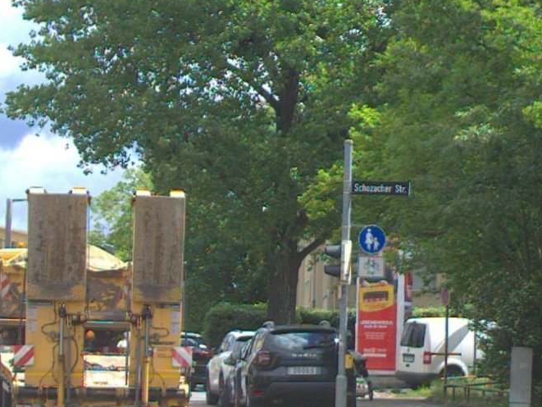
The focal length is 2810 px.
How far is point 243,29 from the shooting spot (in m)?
77.1

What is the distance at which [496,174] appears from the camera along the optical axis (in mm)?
44324

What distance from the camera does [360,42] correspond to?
253ft

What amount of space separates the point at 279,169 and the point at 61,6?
753 cm

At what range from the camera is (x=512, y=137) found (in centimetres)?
4025

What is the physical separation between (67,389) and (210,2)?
3721cm

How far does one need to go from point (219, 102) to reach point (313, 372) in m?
32.8

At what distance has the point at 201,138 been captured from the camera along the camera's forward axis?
7667cm

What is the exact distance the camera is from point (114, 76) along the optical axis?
3002 inches

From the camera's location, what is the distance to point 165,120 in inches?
3050

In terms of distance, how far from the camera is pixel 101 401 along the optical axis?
131 feet

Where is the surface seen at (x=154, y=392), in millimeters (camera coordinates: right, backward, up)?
(-1659, -40016, -2678)

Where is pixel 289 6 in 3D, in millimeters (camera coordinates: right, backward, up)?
(506, -75526, 5245)

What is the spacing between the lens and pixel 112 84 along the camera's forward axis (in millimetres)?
76393

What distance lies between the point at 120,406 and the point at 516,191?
7.19 metres

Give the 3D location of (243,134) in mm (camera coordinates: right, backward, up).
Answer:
(-758, -77196, 1876)
